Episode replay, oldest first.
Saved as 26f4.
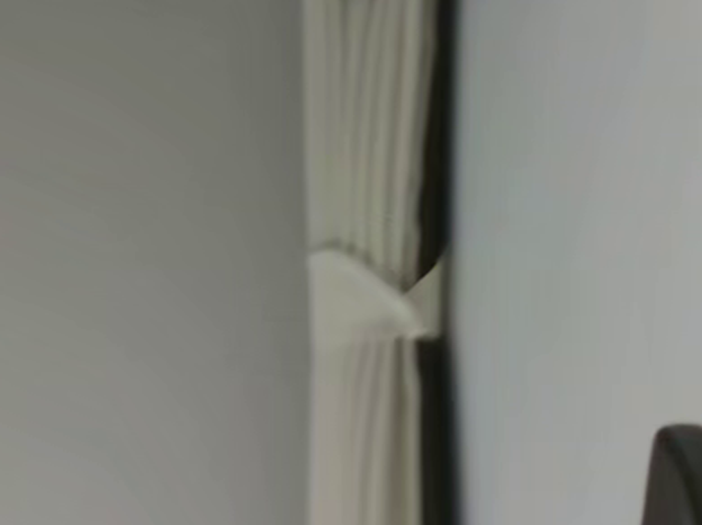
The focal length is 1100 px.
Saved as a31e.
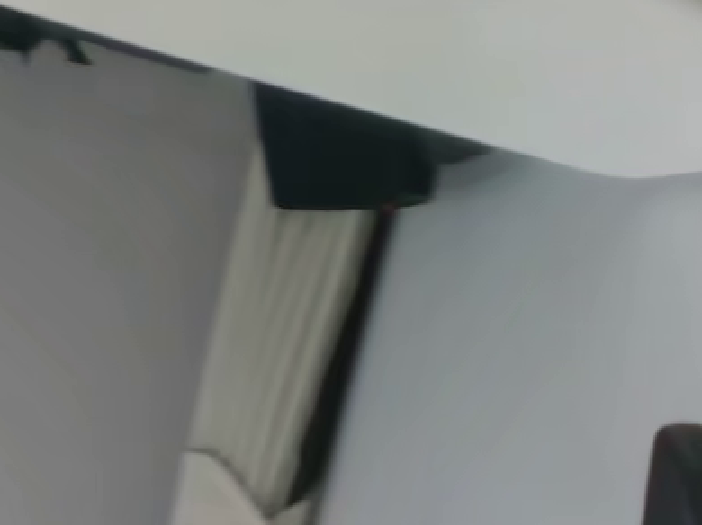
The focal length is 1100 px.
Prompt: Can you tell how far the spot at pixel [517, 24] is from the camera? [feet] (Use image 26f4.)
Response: 3.4 ft

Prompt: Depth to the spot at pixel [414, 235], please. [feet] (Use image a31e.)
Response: 3.9 ft

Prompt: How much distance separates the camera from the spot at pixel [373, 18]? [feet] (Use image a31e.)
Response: 1.6 ft

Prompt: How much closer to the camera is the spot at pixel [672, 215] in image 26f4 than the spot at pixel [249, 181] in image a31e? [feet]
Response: 2.2 ft

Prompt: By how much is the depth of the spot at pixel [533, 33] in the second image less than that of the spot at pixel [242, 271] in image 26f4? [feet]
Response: 3.6 ft

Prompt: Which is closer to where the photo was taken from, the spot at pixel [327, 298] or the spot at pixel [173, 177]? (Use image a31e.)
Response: The spot at pixel [327, 298]

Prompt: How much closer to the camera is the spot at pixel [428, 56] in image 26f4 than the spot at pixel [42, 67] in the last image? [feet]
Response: 0.8 ft

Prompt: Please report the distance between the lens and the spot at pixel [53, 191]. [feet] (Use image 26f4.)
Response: 4.8 ft

